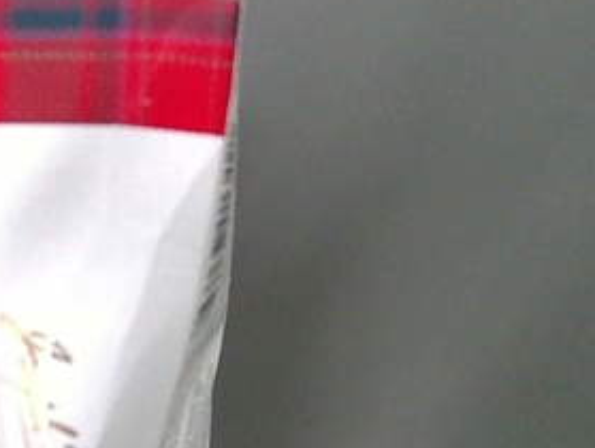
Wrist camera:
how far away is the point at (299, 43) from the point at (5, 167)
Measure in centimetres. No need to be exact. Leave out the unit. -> 29
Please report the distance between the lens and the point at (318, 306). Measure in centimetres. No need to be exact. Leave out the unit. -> 40
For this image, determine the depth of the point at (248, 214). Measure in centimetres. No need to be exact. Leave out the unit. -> 38
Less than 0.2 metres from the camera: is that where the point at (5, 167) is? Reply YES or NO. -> YES.
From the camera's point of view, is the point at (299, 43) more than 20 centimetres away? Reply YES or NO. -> YES.
